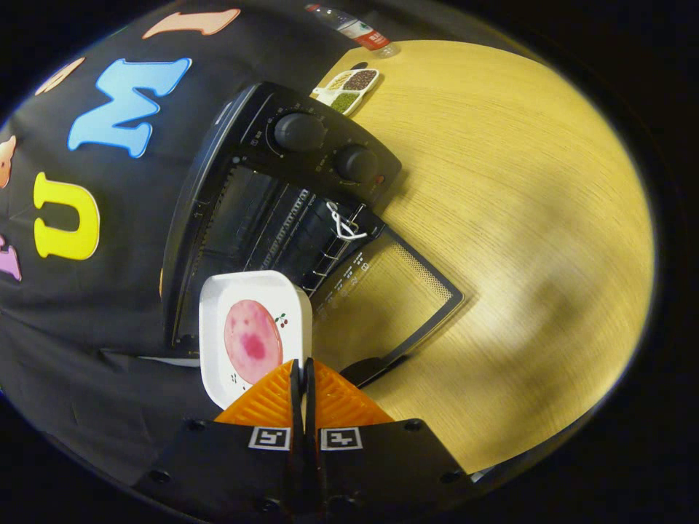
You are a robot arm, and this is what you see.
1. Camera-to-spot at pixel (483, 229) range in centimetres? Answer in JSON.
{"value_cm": 19.4}
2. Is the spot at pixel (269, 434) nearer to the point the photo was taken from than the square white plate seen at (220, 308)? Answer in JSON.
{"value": true}
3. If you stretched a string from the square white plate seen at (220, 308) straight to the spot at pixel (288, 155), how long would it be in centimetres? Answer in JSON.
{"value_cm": 17.3}
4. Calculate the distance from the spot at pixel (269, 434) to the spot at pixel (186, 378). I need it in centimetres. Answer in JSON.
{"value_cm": 91.1}
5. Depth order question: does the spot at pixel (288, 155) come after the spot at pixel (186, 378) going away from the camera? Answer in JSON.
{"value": false}
